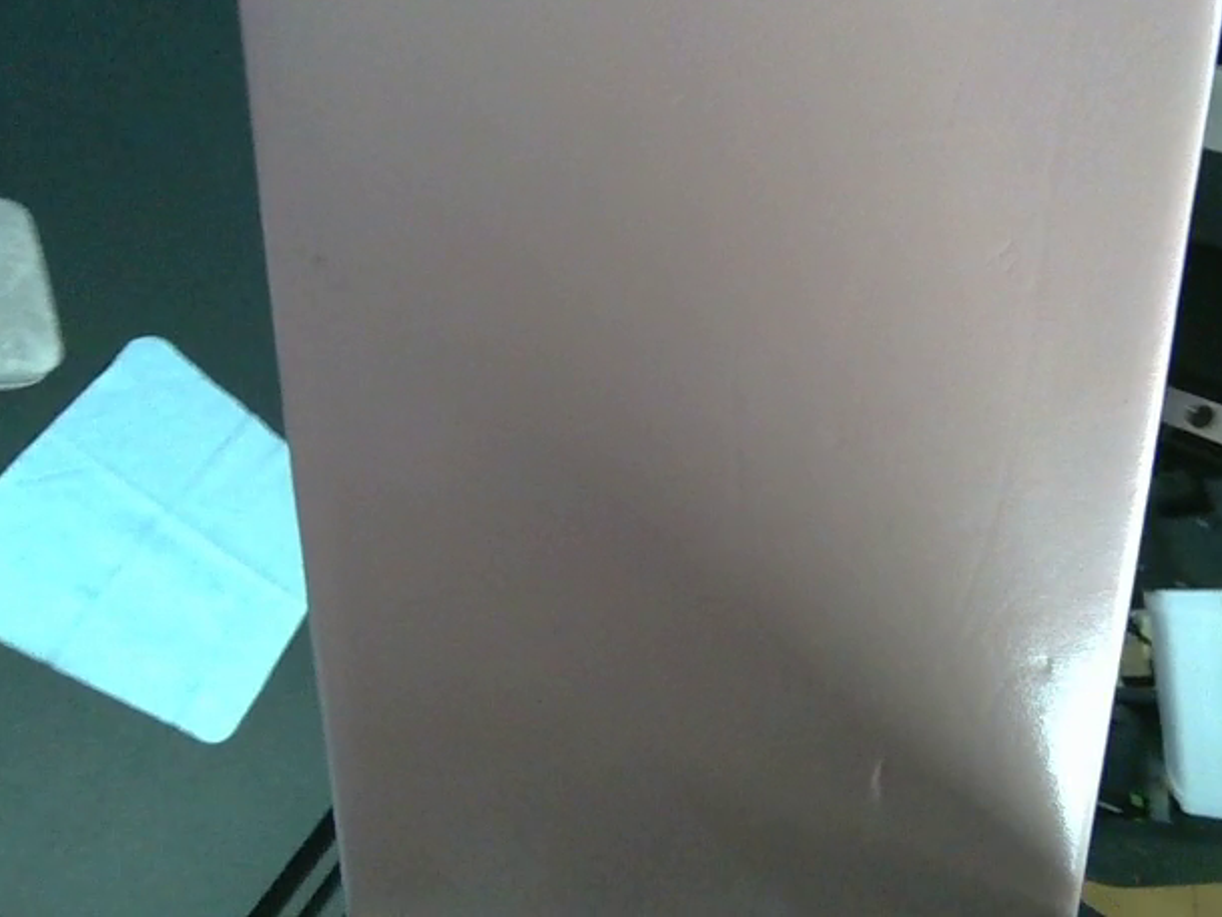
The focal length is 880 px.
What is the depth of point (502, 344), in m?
0.07
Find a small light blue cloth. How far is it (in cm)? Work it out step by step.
Location: (119, 564)
Endpoints: (24, 453), (273, 664)
Size in pixels = √((273 − 24)² + (664 − 453)²) = 326 px
Actual size ≈ 13.7 cm
Distance from the camera = focal length × actual size ÷ size in pixels = 880 × 13.7 ÷ 326 = 37.0 cm
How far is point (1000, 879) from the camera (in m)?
0.08
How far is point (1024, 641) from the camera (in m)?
0.08
